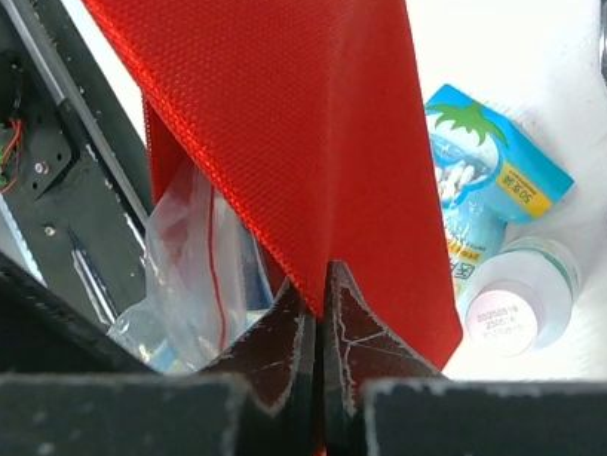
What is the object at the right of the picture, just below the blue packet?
It is a bottle with a pale cap.

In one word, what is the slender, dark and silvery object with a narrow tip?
Pen

Distance of the spot at (x=217, y=305) from the lens? Reply in plain English.
Relative to the camera, the spot at (x=217, y=305) sits at a depth of 14.7 cm.

Compute the depth of the red pouch at (x=285, y=72) in camera coordinates. Reply in plain English.
Measured from the camera, the red pouch at (x=285, y=72) is 11.3 cm away.

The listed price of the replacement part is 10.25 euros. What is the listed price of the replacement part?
10.25 euros

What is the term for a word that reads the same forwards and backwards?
A palindrome

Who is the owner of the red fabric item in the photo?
The photo cannot show that.

